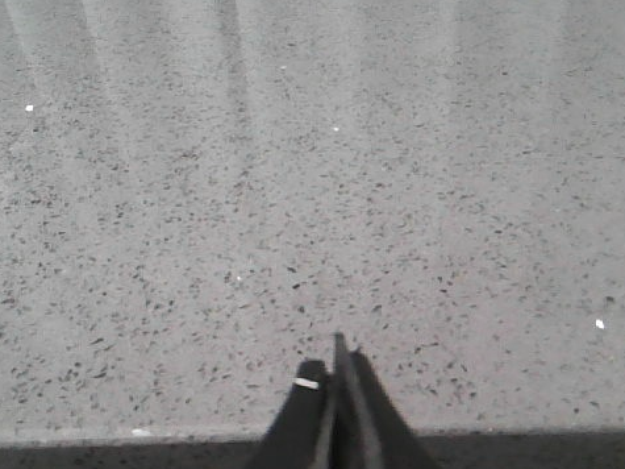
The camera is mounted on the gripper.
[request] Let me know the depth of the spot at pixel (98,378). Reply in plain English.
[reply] Estimated at 185 mm.
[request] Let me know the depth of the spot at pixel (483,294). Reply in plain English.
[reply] Estimated at 203 mm.
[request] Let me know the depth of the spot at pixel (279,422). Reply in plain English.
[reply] Estimated at 90 mm.
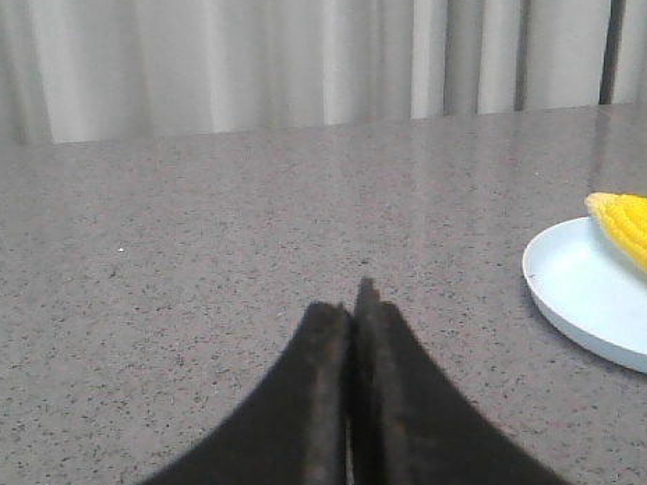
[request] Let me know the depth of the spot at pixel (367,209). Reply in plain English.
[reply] Estimated at 588 mm.
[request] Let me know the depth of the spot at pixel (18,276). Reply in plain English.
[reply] Estimated at 509 mm.
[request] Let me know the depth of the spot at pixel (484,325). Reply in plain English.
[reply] Estimated at 425 mm.
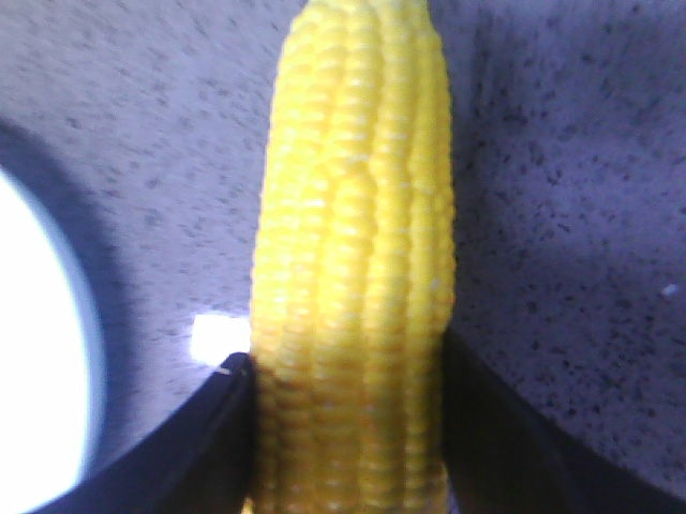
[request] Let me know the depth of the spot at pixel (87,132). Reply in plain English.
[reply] Estimated at 191 mm.
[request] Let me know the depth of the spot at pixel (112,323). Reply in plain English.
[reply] Estimated at 189 mm.
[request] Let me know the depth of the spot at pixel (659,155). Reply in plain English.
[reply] Estimated at 149 mm.
